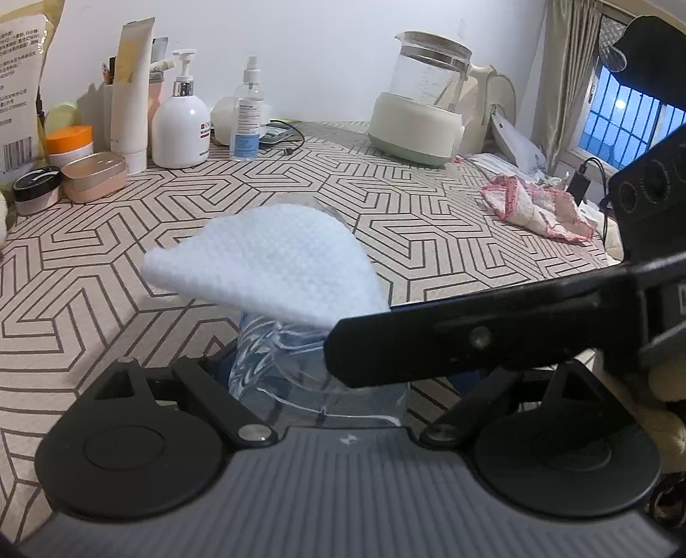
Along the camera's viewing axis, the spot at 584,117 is 2088mm out.
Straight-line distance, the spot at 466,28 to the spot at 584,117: 2066mm.
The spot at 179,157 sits 313mm from the camera.
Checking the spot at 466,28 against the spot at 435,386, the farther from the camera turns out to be the spot at 466,28.
